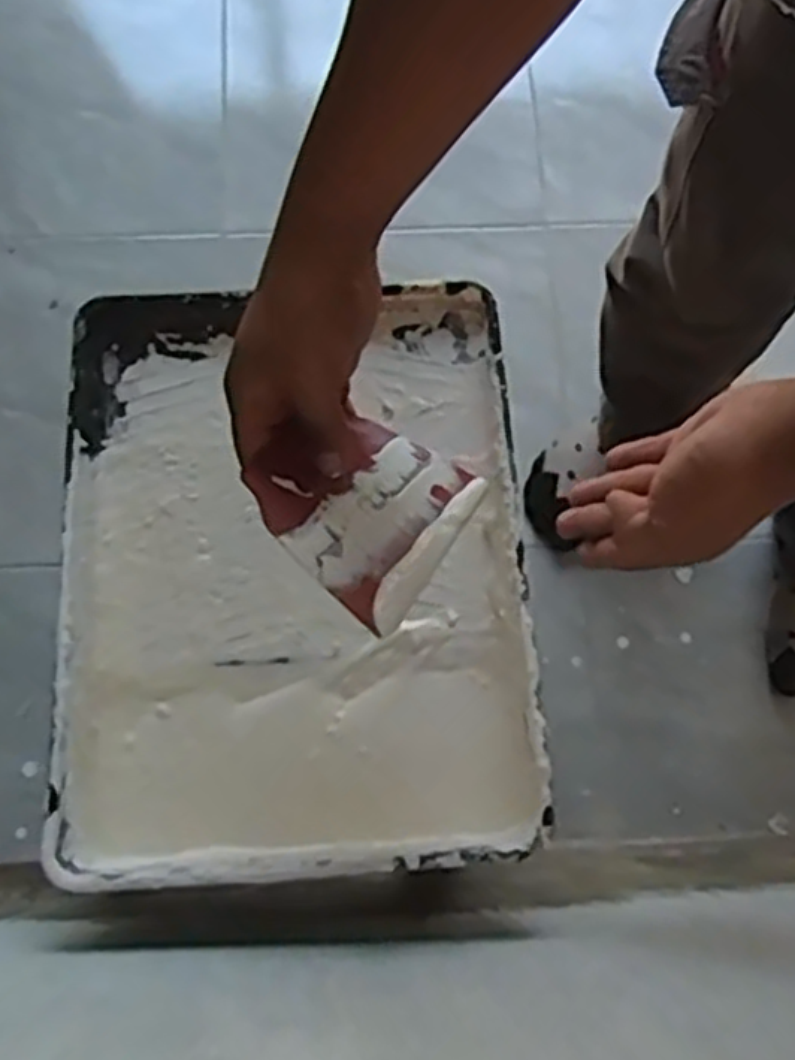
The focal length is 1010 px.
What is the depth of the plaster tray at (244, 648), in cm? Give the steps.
Endpoints: (236, 292), (236, 882)
True size ≈ 36.7 cm
Size in pixels = 882 - 292 = 590 px
Depth = focal length · true size / size in pixels = 1010 · 36.7 / 590 = 62.8 cm
